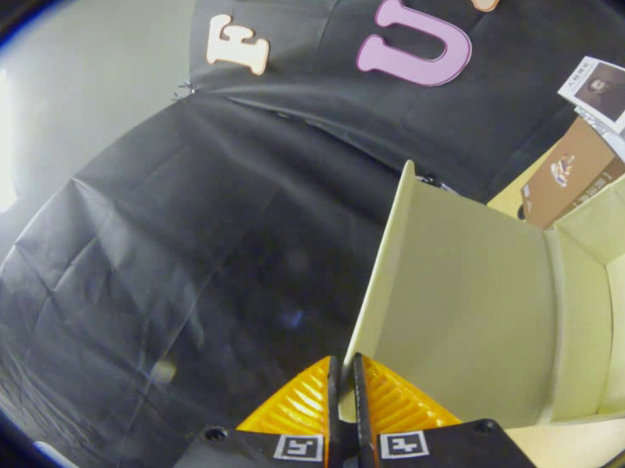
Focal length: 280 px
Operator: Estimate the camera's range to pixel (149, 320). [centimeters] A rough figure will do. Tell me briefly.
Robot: 53 cm, roughly.
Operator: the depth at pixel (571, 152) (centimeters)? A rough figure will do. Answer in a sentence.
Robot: I'd say 35 cm.
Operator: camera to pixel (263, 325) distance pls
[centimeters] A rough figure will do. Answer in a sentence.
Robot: Pixel (263, 325) sits about 58 cm away.
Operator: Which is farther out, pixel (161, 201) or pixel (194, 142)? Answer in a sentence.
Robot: The farther one is pixel (194, 142).
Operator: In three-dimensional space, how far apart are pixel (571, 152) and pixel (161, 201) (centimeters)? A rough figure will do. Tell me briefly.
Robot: roughly 101 cm
